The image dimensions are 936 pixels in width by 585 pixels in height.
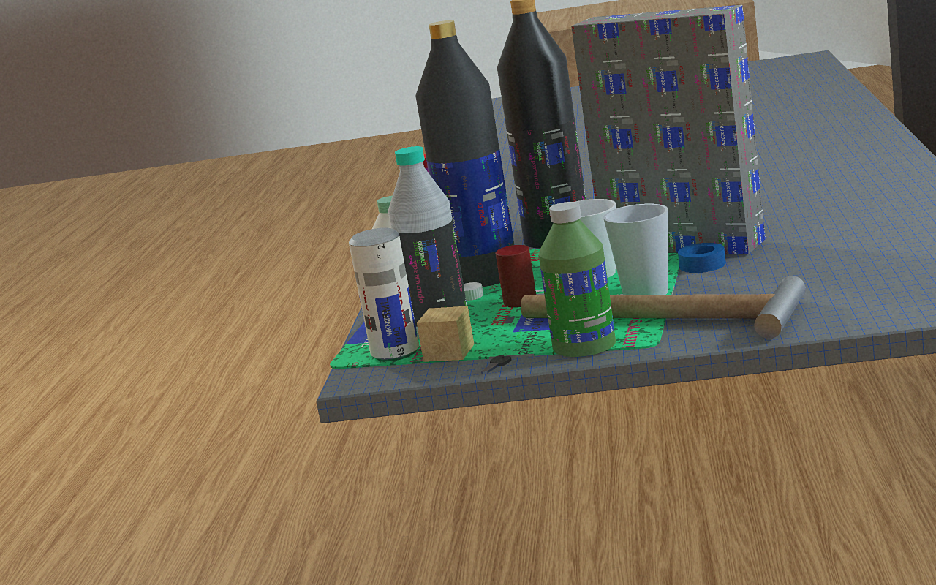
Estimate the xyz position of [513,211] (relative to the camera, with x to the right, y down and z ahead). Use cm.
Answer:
(6.5, -11.5, 197.9)

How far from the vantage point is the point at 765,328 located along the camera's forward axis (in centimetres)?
135.7

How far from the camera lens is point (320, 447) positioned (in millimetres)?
2964

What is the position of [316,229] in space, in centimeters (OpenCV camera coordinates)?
(-51.5, -21.3, 473.9)

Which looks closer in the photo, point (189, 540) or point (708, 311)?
point (708, 311)

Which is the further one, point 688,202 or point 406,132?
point 406,132

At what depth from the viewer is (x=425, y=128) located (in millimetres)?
1623

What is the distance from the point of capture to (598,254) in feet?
4.510

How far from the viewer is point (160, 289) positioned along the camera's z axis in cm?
434.7

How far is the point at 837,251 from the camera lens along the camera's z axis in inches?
62.32

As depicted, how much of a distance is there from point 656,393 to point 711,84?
1457mm

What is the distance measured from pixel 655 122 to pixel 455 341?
38.8 centimetres

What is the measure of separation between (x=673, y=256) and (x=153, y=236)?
3650mm

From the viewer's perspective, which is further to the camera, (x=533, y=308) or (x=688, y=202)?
(x=688, y=202)

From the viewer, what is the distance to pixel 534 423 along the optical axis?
9.518 feet

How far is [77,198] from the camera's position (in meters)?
5.904

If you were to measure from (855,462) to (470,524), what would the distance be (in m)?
0.704

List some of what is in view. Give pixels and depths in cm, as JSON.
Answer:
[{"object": "cap", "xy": [473, 290], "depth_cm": 161.8}, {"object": "bottle", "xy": [575, 286], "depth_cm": 137.1}]
